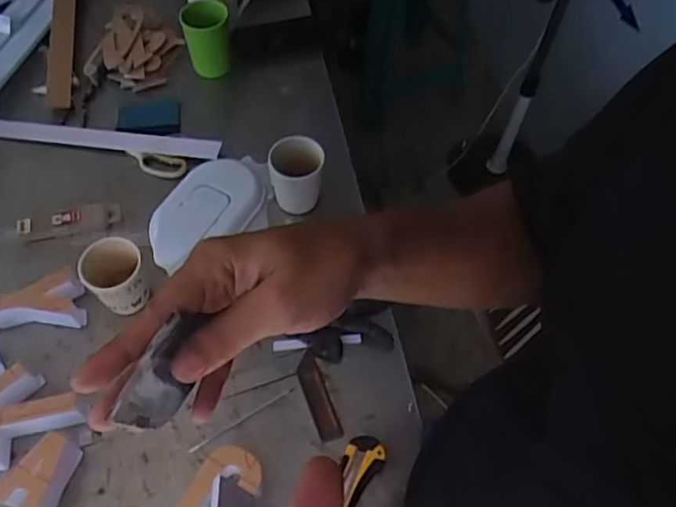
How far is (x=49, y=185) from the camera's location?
0.917 meters

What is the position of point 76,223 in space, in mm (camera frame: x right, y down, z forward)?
(-375, -43, 827)

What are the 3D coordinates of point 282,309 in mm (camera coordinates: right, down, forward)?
(-27, 27, 286)

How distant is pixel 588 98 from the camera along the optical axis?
5.072ft

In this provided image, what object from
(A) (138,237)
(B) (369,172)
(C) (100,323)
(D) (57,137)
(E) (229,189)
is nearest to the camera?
(E) (229,189)

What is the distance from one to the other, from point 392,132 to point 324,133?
0.985 meters

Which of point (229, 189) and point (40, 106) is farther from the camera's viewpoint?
point (40, 106)

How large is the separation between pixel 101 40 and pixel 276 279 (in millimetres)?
980

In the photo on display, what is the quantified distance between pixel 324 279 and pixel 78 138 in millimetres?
785

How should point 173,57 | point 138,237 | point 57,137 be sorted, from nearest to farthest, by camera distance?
1. point 138,237
2. point 57,137
3. point 173,57

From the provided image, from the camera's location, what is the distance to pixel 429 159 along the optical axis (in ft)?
6.281

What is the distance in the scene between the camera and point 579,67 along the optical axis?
4.874 ft

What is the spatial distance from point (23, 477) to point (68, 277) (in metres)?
0.250

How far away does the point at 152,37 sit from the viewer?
104.3cm

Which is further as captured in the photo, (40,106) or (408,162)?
(408,162)

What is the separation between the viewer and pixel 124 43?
41.00 inches

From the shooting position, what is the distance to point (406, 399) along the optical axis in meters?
0.720

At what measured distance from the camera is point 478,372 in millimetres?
1548

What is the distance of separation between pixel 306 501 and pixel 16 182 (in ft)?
2.999

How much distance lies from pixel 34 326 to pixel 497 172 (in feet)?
4.739

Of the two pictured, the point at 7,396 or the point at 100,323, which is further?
the point at 100,323

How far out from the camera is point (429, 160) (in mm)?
1914

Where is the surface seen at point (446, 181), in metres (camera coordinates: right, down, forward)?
(0.332, -0.221, 1.847)
